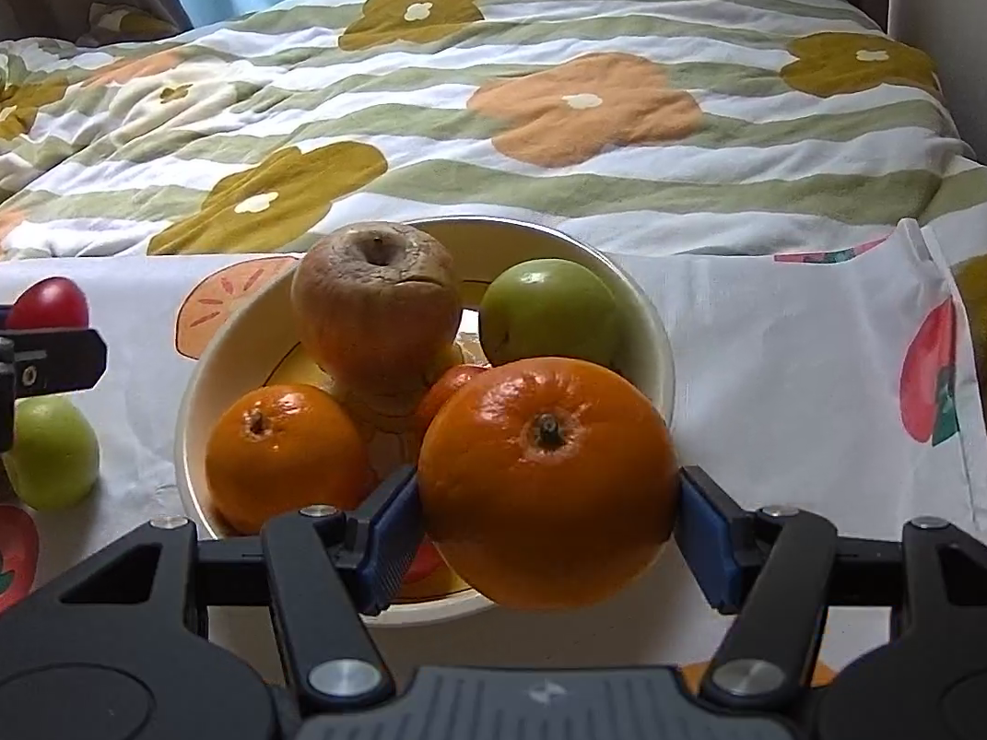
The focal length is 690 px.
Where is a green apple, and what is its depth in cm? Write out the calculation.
Position in the image: (542, 309)
Edges: (479, 311), (621, 313)
Size in the image = √((621 − 479)² + (313 − 311)²) = 142 px
Actual size ≈ 5.5 cm
Distance from the camera = focal length × actual size / size in the image = 690 × 5.5 / 142 = 26.7 cm
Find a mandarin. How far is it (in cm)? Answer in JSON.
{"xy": [546, 471], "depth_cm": 11.9}
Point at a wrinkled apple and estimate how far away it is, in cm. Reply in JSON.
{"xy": [378, 309], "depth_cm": 25.1}
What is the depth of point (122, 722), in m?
0.044
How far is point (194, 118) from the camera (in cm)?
96.7
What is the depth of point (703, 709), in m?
0.055
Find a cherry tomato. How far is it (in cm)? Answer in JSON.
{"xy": [51, 304], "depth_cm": 17.2}
